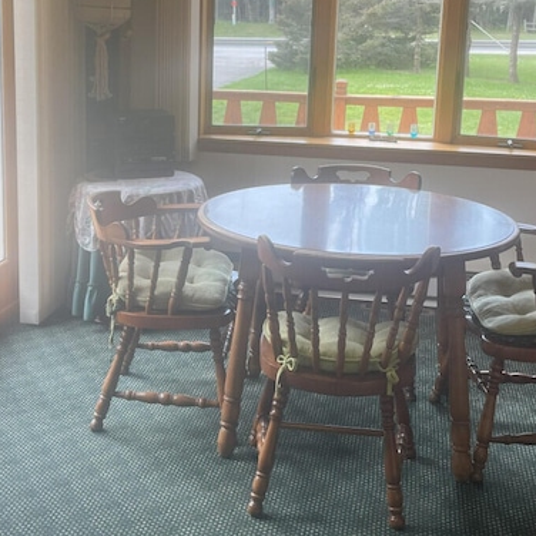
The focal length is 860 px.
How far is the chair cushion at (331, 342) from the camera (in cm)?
251.1
